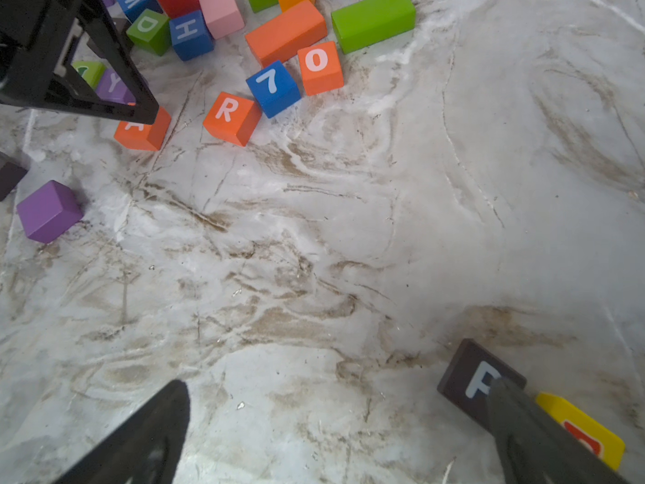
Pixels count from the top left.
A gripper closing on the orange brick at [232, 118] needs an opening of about 3.3 cm.
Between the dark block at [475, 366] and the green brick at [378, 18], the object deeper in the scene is the green brick.
